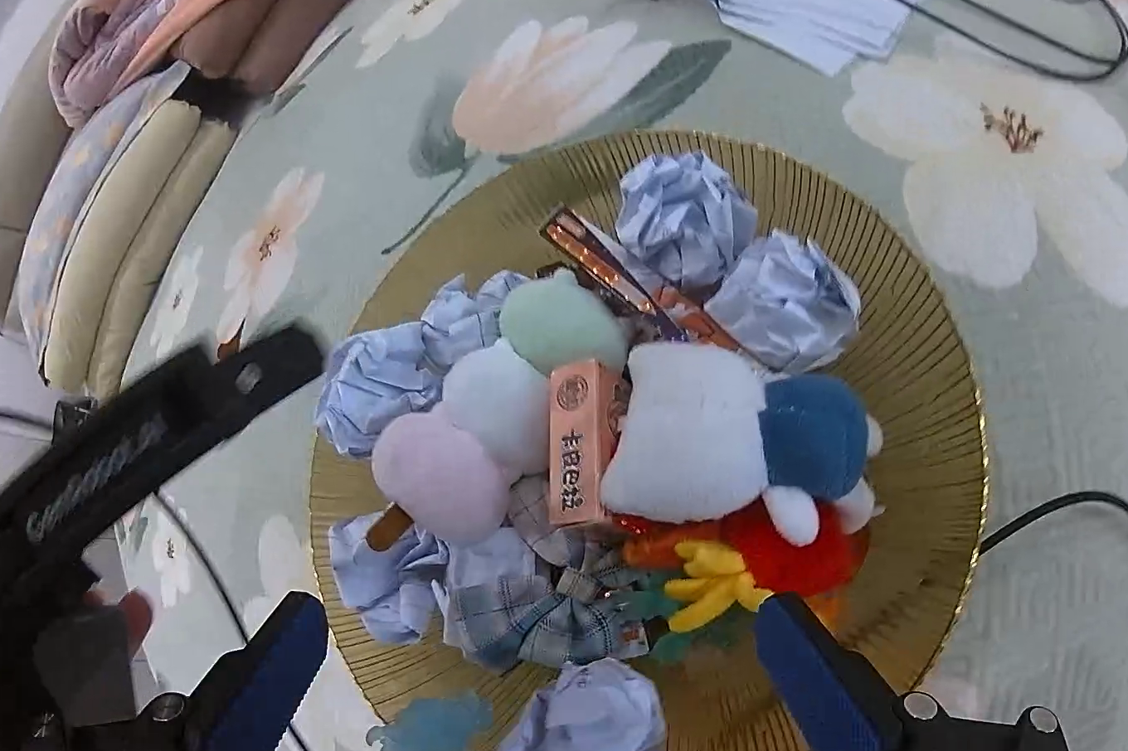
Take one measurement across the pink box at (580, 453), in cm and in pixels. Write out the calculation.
Physical size ≈ 5.6 cm
Edges: (577, 525), (586, 360)
Size in the image = √((586 - 577)² + (525 - 360)²) = 165 px
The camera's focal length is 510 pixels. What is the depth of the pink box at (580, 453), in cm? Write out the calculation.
Distance = focal length · physical size / size in the image = 510 · 5.6 / 165 = 17.3 cm
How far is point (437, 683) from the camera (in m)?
0.205
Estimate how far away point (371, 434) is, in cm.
20.9
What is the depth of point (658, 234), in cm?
17.3
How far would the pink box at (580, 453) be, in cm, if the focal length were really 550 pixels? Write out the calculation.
Distance = focal length · physical size / size in the image = 550 · 5.6 / 165 = 18.7 cm
